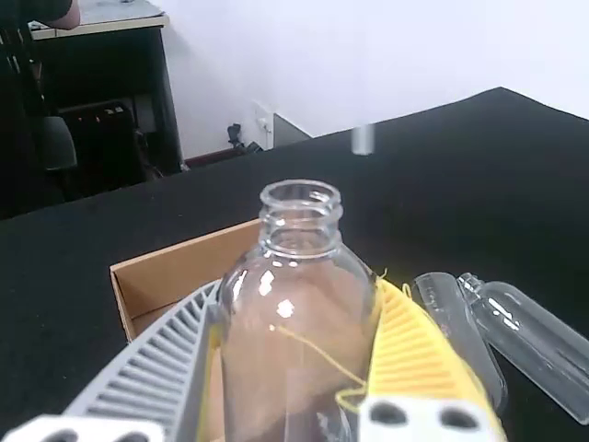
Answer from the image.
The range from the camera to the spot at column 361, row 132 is 0.626 metres.
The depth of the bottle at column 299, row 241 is 0.102 metres.
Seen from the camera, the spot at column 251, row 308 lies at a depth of 0.102 metres.
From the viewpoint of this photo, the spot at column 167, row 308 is 0.311 metres away.
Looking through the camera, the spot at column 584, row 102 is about 0.641 metres away.
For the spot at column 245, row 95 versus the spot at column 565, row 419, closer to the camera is the spot at column 565, row 419.
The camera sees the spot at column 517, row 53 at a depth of 0.711 metres.
